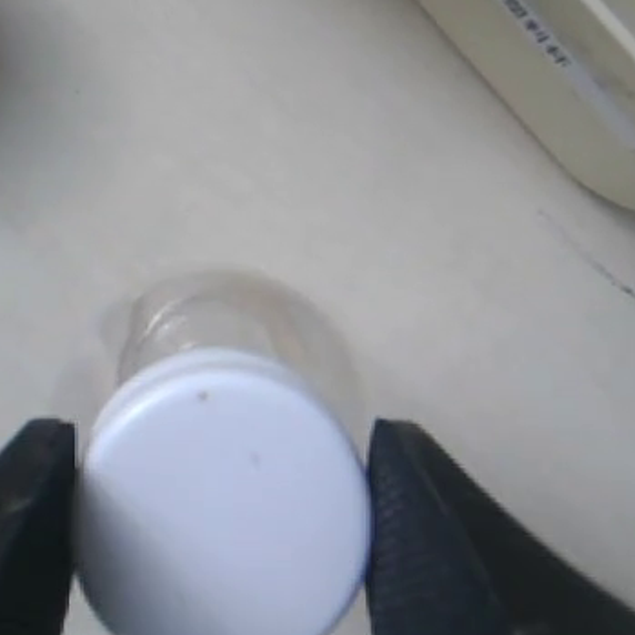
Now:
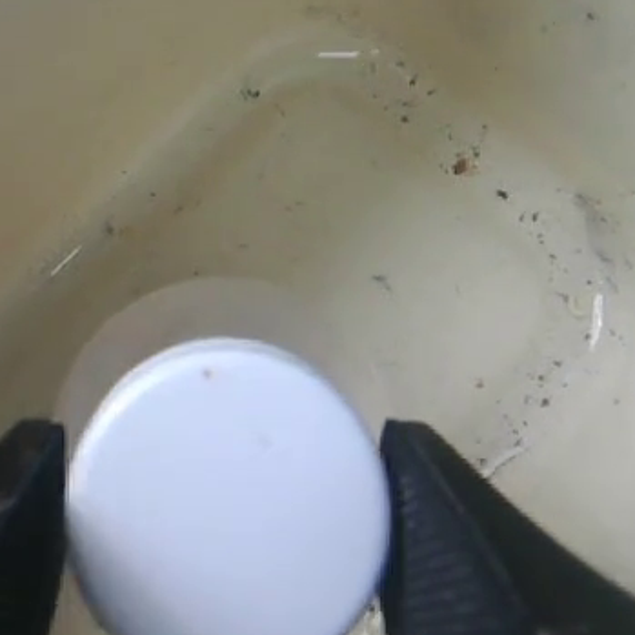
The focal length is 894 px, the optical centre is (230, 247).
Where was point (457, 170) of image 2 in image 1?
out of view
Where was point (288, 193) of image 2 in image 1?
out of view
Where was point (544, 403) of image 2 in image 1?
out of view
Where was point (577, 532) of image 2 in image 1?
out of view
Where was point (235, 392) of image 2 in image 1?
moved
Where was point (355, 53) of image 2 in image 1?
out of view
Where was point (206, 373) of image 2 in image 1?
moved
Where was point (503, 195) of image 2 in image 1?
out of view
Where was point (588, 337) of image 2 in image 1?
out of view
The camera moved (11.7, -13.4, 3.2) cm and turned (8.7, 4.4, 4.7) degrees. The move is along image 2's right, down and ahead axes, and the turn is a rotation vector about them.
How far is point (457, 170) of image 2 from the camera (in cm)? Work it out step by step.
In image 1: out of view, so can't triangulate
Depth by eye ≈ 27.9 cm
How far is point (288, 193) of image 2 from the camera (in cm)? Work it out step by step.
In image 1: out of view, so can't triangulate
Depth by eye ≈ 27.4 cm
